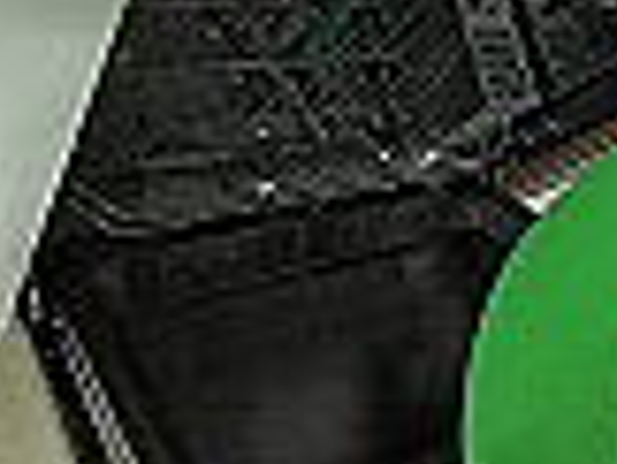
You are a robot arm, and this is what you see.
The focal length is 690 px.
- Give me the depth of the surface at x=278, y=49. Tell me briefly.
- 0.811 metres from the camera.
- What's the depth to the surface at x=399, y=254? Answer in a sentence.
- The camera is 0.739 metres from the surface at x=399, y=254.
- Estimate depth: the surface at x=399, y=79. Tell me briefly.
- 0.821 metres or so.
